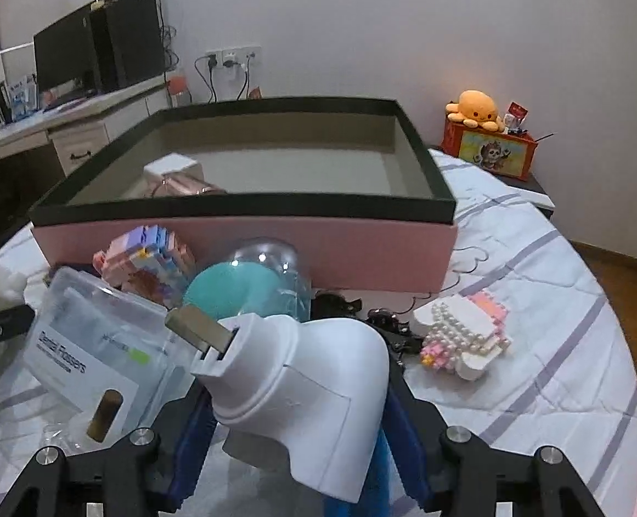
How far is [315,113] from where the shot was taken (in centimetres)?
35.0

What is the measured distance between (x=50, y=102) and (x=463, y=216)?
7.054 ft

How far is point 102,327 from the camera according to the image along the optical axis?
12.1 centimetres

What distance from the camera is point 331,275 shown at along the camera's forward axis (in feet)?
0.617

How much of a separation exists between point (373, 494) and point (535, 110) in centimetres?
148.1

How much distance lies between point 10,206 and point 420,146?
2.010m

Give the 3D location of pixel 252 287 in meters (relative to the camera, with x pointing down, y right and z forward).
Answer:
(0.013, -0.030, 0.152)

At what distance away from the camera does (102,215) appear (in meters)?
0.174

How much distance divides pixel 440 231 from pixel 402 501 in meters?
0.126

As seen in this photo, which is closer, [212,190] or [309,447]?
[309,447]

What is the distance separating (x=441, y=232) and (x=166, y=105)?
4.545 feet

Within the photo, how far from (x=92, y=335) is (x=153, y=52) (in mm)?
1421

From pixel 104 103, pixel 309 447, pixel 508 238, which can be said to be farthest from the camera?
pixel 104 103

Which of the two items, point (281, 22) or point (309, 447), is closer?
point (309, 447)

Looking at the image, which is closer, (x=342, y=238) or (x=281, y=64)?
(x=342, y=238)

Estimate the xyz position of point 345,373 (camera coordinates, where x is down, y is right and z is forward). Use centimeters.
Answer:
(3.1, 0.8, 8.9)

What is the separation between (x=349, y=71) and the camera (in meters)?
1.165

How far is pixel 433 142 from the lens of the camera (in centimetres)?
127.4

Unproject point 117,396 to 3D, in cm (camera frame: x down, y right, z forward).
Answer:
(4.4, -6.5, 8.8)

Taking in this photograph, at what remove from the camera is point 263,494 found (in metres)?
0.104

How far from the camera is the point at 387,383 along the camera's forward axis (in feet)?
0.316

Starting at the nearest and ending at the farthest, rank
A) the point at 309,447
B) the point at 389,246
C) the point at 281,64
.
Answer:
the point at 309,447 → the point at 389,246 → the point at 281,64

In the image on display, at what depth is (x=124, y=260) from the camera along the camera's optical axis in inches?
5.96
